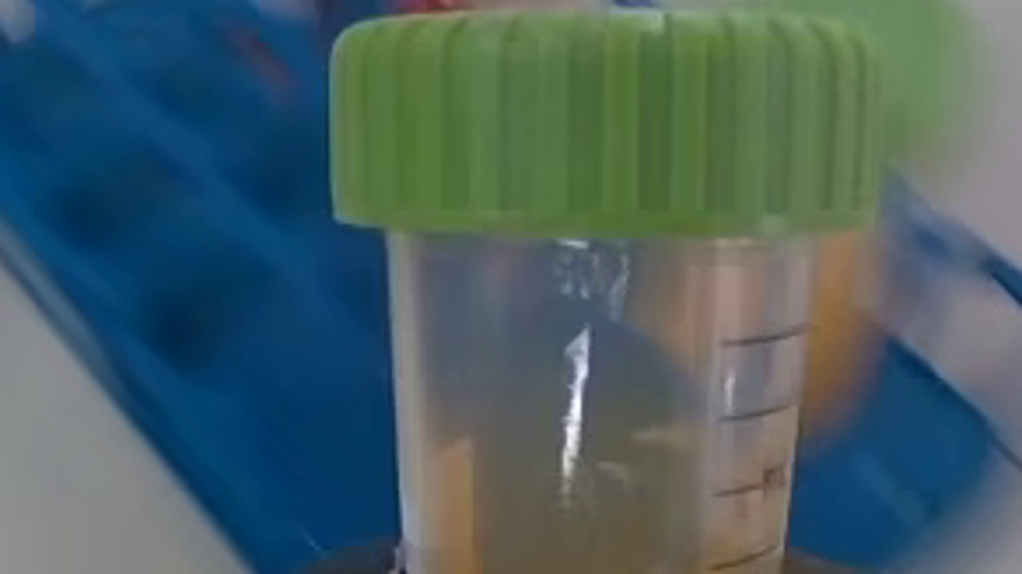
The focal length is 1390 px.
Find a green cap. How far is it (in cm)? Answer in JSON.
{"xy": [572, 120], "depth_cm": 7.6}
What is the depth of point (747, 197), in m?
0.077
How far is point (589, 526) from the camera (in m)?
0.084
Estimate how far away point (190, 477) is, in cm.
26.2
